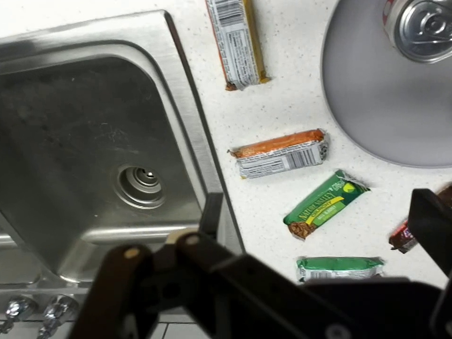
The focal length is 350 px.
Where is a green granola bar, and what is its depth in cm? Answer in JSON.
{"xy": [325, 205], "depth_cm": 45.8}
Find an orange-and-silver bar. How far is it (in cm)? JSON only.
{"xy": [280, 154], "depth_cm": 40.8}
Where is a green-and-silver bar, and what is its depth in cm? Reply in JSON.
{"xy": [339, 268], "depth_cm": 53.3}
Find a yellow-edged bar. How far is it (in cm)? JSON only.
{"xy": [236, 44], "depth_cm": 34.5}
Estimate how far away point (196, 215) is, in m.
0.54
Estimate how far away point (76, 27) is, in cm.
38.8
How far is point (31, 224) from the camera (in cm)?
57.2
